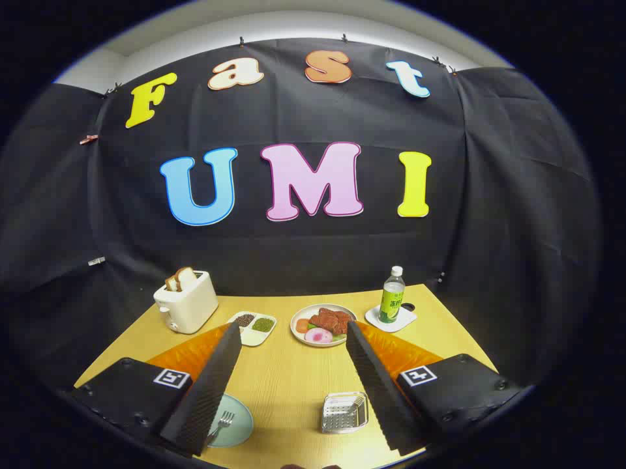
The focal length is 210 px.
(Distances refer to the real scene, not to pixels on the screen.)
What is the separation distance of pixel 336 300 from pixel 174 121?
3.455ft

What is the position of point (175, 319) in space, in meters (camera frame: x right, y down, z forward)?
(-0.417, 0.298, 0.507)

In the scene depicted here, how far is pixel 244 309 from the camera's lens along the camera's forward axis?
713 millimetres

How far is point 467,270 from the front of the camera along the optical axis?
812 millimetres

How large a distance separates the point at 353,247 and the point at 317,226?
17.0cm

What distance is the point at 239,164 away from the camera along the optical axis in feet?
2.296

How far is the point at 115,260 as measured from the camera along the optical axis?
0.725 metres

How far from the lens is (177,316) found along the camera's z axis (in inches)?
19.85

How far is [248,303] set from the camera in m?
0.762

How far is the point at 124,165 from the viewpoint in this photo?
632 millimetres

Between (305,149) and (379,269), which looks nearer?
(305,149)

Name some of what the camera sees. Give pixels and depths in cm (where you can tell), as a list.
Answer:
- wire cutlery holder (343,412)
- white coaster (392,327): 54.1 cm
- white toaster (187,301): 53.3 cm
- pale green plate (236,421)

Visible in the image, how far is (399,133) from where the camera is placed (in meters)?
0.716

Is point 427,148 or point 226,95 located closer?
point 226,95

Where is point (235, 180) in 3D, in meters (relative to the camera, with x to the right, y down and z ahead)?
(-0.275, -0.226, 0.714)

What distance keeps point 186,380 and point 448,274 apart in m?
1.141

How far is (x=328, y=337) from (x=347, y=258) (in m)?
0.378

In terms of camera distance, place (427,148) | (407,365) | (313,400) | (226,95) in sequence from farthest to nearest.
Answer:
(427,148)
(226,95)
(313,400)
(407,365)
